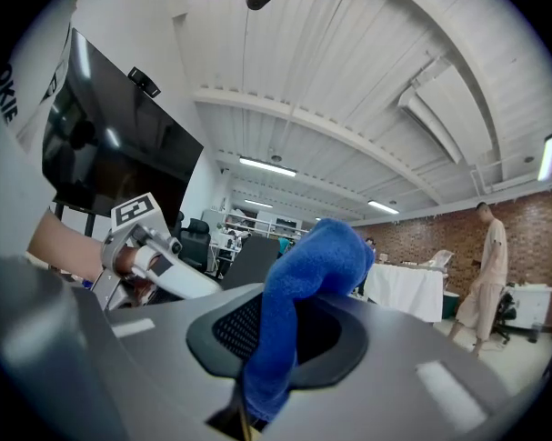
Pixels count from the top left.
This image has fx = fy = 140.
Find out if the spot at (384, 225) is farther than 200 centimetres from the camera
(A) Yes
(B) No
A
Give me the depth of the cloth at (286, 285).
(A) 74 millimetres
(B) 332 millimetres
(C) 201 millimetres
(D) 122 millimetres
A
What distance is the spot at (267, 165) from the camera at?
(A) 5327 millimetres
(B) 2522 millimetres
B
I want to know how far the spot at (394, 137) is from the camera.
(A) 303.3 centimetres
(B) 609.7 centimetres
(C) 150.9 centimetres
C
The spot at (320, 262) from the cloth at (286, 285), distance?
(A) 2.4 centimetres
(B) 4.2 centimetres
A
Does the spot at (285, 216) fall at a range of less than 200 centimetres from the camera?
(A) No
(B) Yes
A
